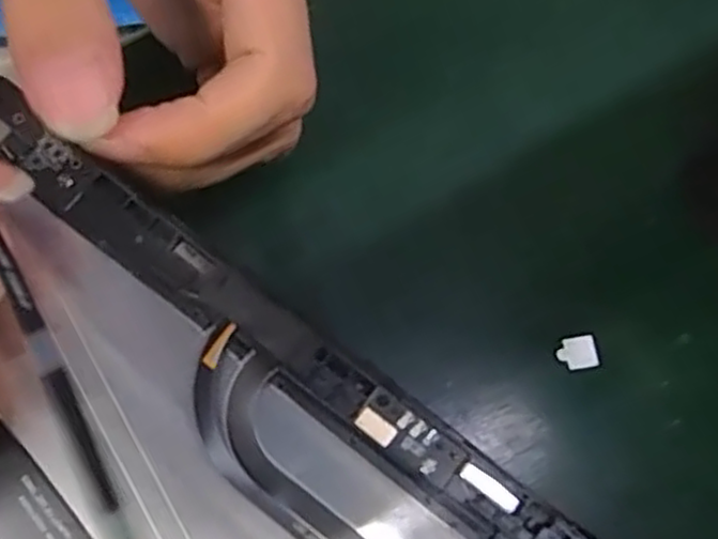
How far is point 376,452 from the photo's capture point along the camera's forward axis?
135 mm

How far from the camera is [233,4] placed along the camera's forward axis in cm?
15.2

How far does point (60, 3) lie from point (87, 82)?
0.050 ft

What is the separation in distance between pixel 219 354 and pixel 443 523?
1.99 inches

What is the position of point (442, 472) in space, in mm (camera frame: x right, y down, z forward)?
(15, 37, 136)

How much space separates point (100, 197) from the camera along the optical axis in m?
0.146

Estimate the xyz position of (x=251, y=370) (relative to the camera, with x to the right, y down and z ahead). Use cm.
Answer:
(-2.0, 1.9, 13.8)

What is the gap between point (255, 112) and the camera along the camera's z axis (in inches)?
5.91

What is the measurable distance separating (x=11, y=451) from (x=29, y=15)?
0.081m

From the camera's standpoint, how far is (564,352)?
0.201 meters

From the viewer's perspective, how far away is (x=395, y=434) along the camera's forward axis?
5.41 inches

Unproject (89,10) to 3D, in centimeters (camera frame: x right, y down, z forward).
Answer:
(-5.0, -4.8, 14.1)

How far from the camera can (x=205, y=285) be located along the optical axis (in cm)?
14.2

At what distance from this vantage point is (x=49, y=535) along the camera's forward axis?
129 millimetres

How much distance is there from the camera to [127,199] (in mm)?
146
